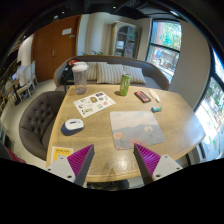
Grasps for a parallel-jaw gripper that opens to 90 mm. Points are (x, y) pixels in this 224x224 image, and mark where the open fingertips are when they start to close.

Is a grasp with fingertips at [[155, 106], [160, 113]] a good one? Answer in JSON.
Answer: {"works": true}

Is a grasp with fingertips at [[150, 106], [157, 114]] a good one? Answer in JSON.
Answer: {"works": true}

